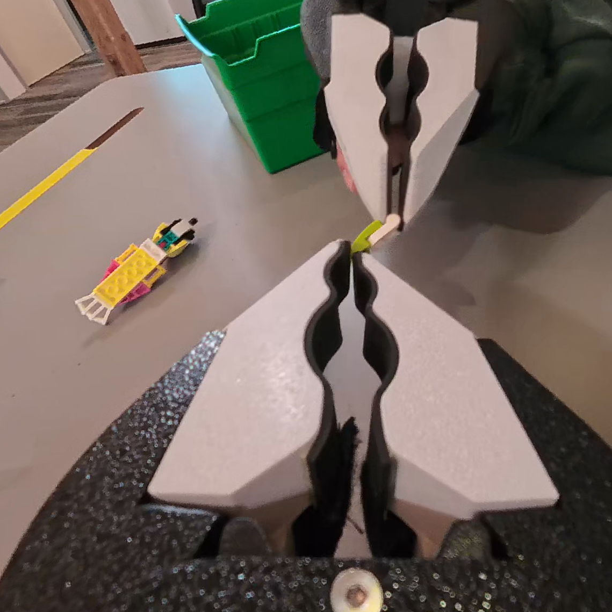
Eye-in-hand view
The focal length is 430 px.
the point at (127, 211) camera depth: 40.5 centimeters
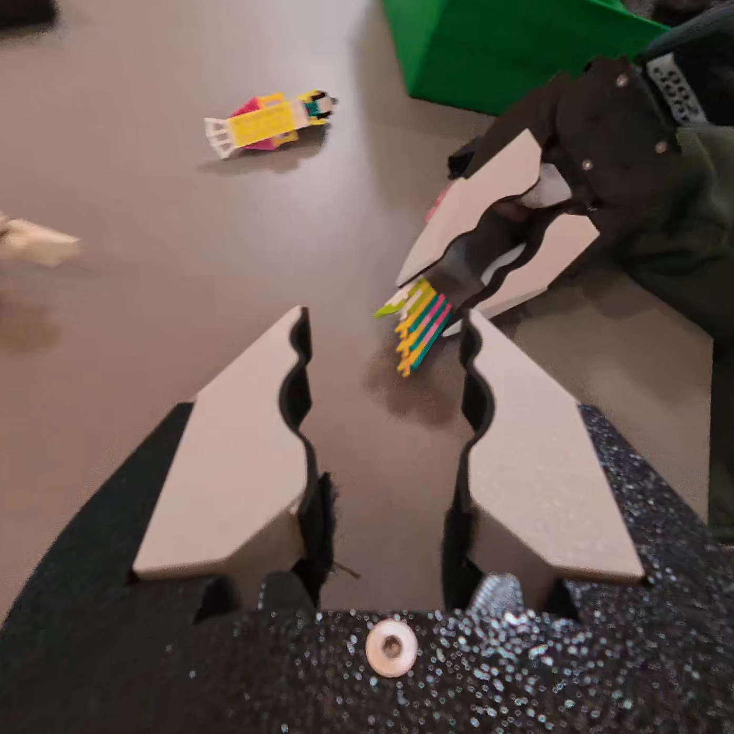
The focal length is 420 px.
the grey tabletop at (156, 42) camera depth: 29.1 centimeters
